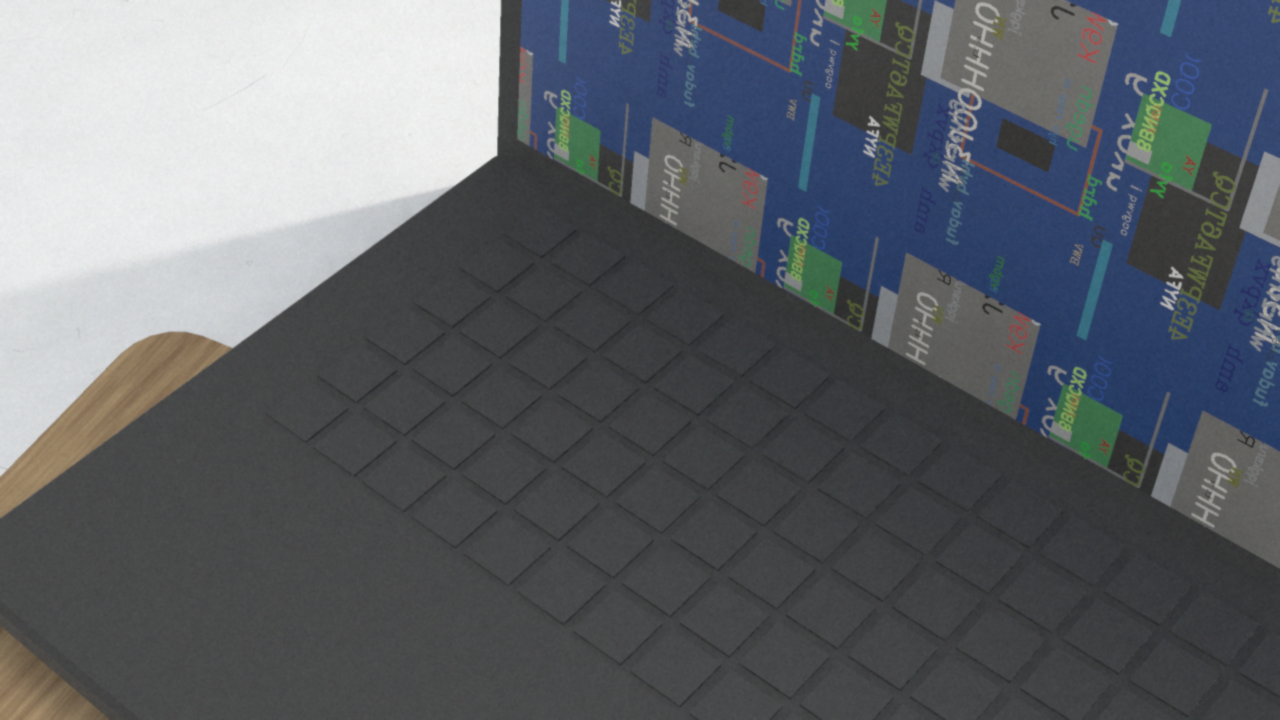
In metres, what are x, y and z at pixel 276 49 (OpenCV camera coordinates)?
(-0.125, -0.107, 0.684)

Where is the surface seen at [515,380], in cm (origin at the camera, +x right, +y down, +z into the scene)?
(-3.5, 0.6, 55.5)

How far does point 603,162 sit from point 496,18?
124 mm

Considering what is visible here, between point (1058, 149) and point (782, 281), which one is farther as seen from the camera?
point (782, 281)

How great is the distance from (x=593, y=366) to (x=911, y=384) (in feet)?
0.29

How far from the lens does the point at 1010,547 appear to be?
0.51 m

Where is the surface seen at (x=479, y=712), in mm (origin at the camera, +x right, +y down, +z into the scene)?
(-39, 85, 480)

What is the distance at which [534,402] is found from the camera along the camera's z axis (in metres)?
0.55

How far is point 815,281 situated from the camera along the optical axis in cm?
55.7

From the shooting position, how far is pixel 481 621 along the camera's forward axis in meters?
0.50

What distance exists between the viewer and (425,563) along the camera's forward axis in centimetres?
51.2

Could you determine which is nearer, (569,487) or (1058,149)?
(1058,149)

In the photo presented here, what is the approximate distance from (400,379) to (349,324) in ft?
0.09

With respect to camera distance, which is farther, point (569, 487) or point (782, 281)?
point (782, 281)

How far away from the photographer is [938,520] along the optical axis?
51.7 cm

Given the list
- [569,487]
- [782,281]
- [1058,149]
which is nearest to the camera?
[1058,149]

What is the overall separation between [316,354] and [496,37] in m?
0.17

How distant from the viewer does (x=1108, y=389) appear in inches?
19.86

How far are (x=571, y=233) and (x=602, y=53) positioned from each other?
5.7 centimetres

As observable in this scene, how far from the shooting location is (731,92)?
54.4cm

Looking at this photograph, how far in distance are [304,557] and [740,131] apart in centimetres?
16.6

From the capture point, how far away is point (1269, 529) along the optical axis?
19.34 inches

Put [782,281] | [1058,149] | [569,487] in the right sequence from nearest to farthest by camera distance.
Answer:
[1058,149] → [569,487] → [782,281]
